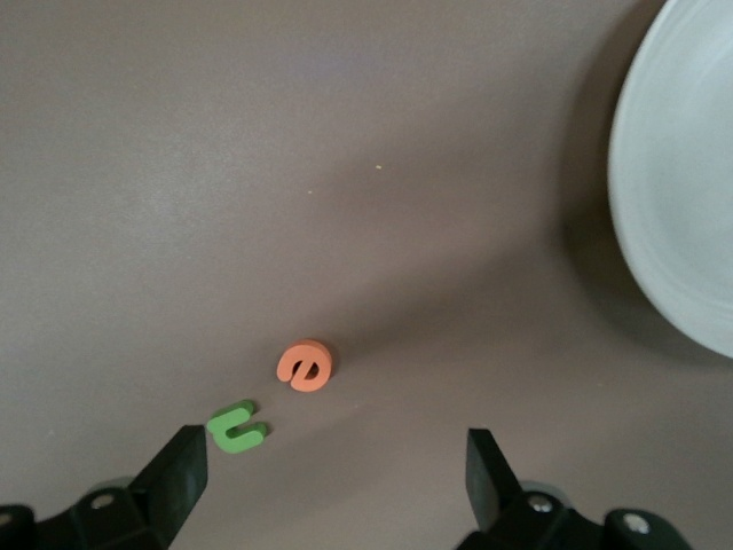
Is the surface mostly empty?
Yes, mostly empty.
How far is the surface at x=262, y=243 from where the picture was taken? Answer in a sentence.
The distance from the camera to the surface at x=262, y=243 comes out to 21.2 centimeters.
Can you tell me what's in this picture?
Two black gripper fingers reach in over a plain greyish-brown surface that holds two small colourful letter-shaped pieces and part of a round, pale dish.
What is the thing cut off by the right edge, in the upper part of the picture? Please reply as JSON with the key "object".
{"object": "round whitish plate or bowl"}
